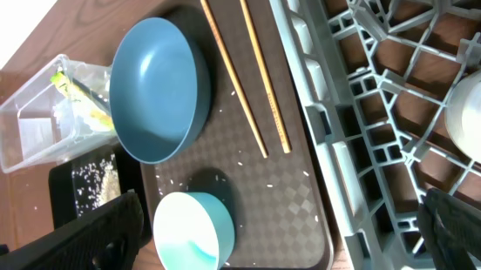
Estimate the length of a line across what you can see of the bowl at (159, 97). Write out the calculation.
Real span ~ 19.7 cm
Opposite edges: (160, 18), (160, 161)
Span in the image = 161 - 18 = 143 px
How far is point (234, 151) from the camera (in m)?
0.369
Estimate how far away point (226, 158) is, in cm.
37.7
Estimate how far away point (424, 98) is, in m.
0.251
